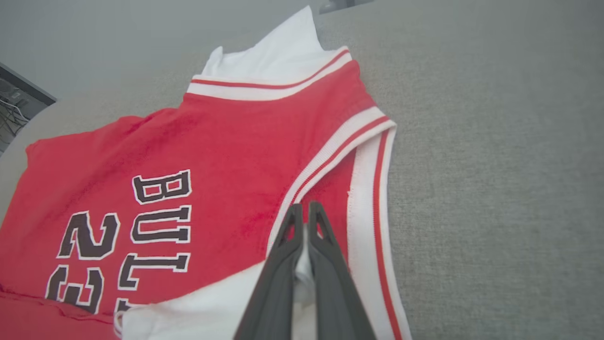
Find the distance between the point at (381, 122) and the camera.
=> Approximately 14.7 cm.
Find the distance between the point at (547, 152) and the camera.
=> Approximately 11.7 cm.
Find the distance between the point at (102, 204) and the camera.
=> Approximately 20.1 cm.
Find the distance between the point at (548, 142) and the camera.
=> Approximately 11.9 cm.
